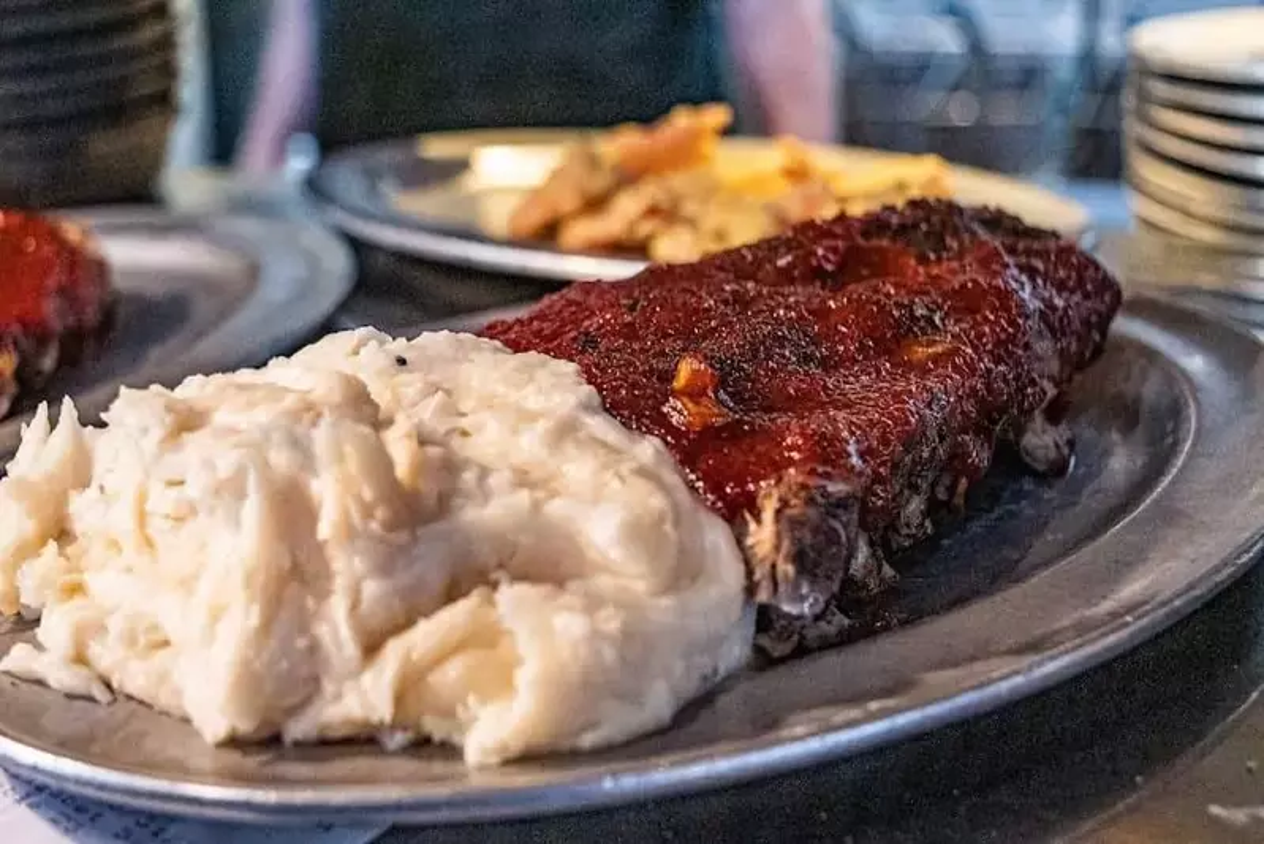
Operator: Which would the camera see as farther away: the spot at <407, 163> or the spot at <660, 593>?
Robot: the spot at <407, 163>
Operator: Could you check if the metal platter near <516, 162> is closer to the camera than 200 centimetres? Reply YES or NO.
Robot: YES
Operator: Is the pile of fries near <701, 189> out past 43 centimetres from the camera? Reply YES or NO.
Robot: YES
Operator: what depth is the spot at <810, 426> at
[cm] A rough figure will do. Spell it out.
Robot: fifty centimetres
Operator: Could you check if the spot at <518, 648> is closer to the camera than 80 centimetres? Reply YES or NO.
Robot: YES
